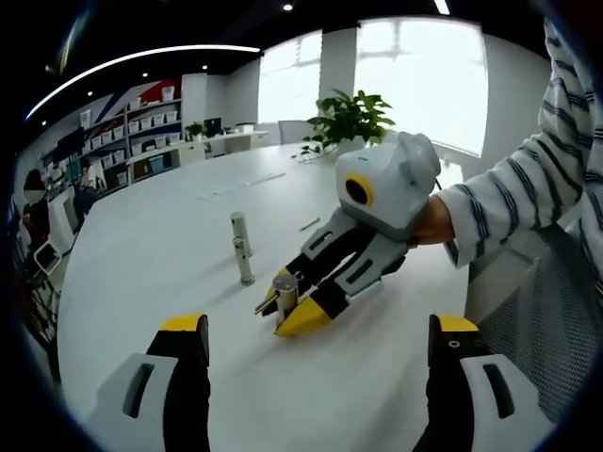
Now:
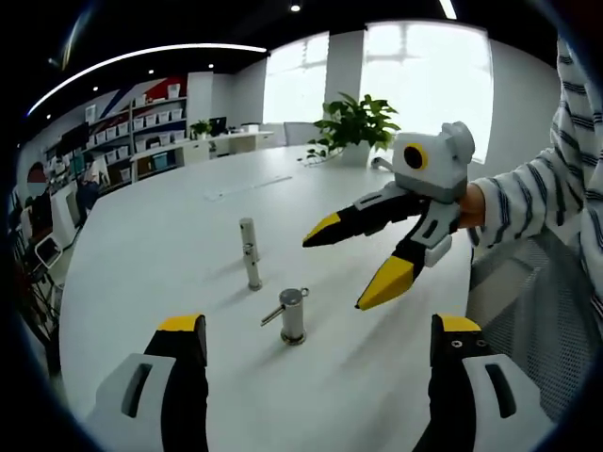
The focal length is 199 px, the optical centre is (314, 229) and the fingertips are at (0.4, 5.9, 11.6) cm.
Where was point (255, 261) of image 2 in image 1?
[246, 255]
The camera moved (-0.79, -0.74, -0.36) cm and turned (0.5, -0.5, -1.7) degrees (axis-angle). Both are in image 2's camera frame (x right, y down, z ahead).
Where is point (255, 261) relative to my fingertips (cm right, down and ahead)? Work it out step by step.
In image 1: (246, 255)
Lens distortion: small
With the camera's turn undone = (246, 255) rotated by (-0.5, 0.5, 1.7) degrees = (247, 255)
Shift in x = 247 − 255 = -8 px, too small to triangulate
Depth ≈ 21.6 cm
Right of the camera ≈ -6.7 cm
Down from the camera ≈ 3.6 cm
Offset = (right, down, depth) − fingertips = (-6.7, 3.6, 21.6) − (0.4, 5.9, 11.6) = (-7.1, -2.3, 10.0) cm
If I closed now, would that point be between the fingertips? no
